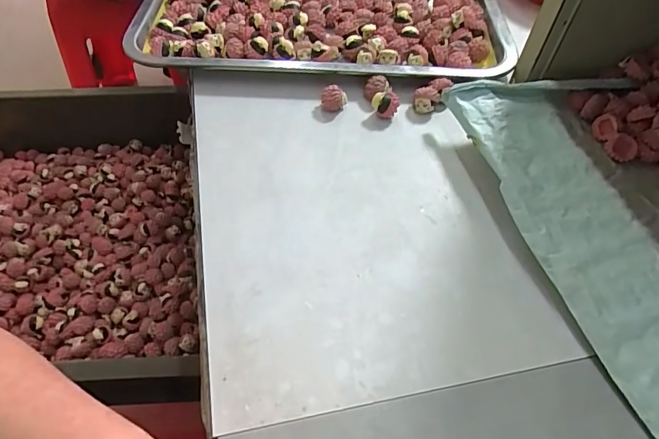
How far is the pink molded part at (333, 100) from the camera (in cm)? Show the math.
Edges: (333, 84), (333, 113)
Physical size ~ 2.4 cm
Size in the image = 113 - 84 = 29 px
Focal length ~ 450 px
Distance from the camera = focal length * physical size / size in the image = 450 * 2.4 / 29 = 37.2 cm
